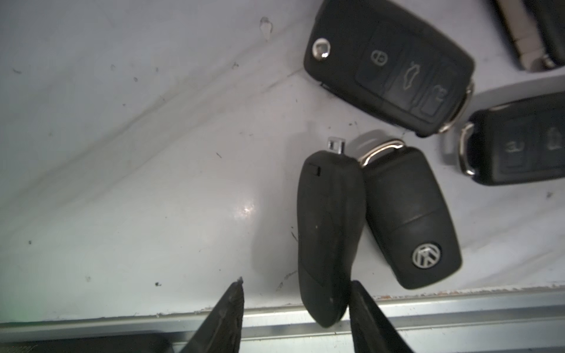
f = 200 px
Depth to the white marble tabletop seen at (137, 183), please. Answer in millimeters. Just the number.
99
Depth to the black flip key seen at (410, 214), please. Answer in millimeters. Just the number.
85
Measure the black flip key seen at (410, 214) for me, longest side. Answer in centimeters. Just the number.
6.2
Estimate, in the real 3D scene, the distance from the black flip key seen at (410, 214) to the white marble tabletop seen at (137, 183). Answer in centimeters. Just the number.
13.0
